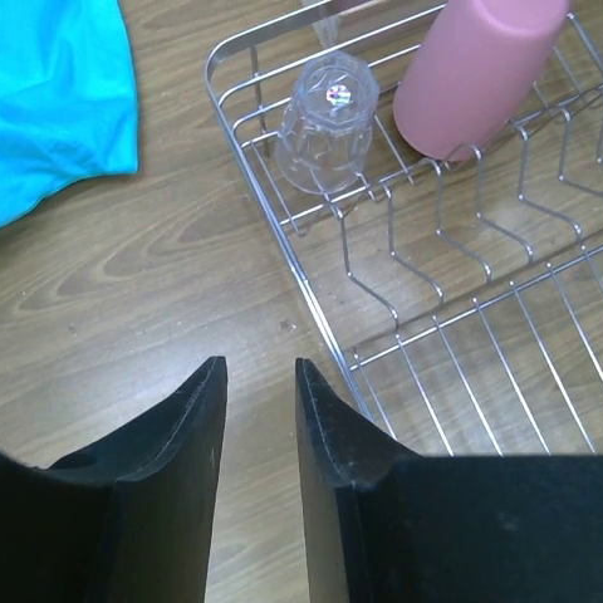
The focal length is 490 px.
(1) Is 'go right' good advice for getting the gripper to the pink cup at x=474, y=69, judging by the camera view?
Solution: yes
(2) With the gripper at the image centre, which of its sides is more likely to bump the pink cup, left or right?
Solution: right
